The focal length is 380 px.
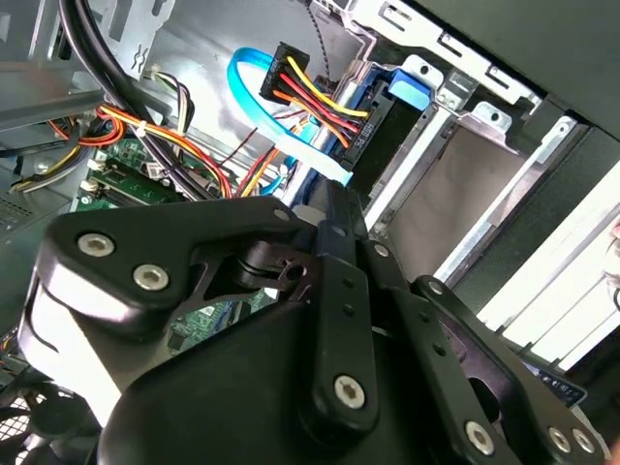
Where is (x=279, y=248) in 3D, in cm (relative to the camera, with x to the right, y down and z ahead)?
(-0.8, 0.5, 11.0)

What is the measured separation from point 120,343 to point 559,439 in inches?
3.47

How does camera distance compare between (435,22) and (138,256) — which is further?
(435,22)

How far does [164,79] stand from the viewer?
0.269m

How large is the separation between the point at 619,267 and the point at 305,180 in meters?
0.332

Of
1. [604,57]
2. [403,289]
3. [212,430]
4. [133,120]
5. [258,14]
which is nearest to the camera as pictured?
[212,430]

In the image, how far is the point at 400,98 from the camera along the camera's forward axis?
154 millimetres

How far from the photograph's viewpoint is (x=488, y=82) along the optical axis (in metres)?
0.144

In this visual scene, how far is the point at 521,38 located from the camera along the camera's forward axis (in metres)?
0.132

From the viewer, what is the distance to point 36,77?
20.7cm

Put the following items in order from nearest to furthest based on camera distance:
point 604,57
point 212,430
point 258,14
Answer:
point 212,430
point 604,57
point 258,14

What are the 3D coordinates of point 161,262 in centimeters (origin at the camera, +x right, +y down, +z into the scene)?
(-2.9, 0.6, 7.6)

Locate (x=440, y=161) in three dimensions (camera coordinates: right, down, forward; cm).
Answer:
(10.2, -5.4, 29.8)

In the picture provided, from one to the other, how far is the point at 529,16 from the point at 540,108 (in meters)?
0.034

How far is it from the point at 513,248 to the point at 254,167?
168mm

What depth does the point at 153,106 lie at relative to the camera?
31.2 centimetres

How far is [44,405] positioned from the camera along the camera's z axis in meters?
0.315

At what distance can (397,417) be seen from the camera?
0.073 metres

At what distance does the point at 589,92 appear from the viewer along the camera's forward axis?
5.45 inches

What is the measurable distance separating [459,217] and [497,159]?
4.0cm

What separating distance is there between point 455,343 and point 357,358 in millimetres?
50

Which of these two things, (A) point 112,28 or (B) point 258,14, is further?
(B) point 258,14

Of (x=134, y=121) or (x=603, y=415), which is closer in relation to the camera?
(x=134, y=121)
